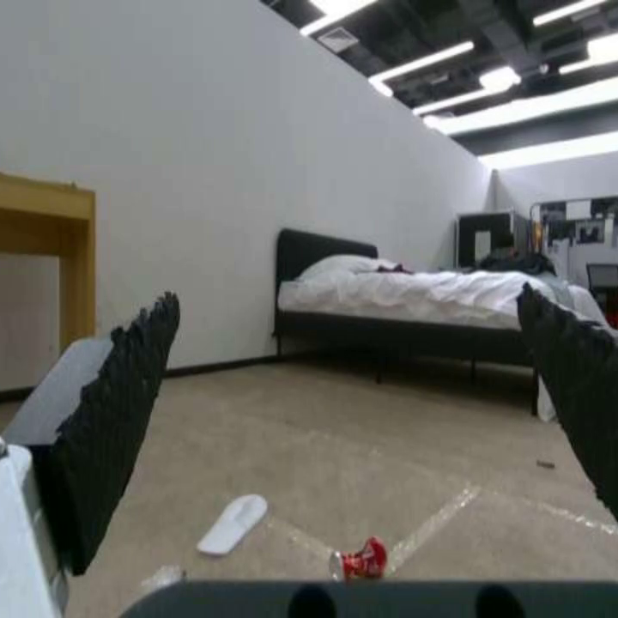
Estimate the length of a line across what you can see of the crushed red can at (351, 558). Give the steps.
Actual size ≈ 12.4 cm
Edges: (330, 560), (386, 556)
Apparent size = √((386 - 330)² + (560 - 556)²) = 56 px
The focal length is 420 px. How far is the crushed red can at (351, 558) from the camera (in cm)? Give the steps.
Distance from the camera = focal length × actual size / apparent size = 420 × 12.4 / 56 = 93.0 cm
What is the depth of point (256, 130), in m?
3.164
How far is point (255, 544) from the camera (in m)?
0.991
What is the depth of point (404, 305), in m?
2.598
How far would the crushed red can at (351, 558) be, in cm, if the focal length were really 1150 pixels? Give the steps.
Distance from the camera = focal length × actual size / apparent size = 1150 × 12.4 / 56 = 254.6 cm
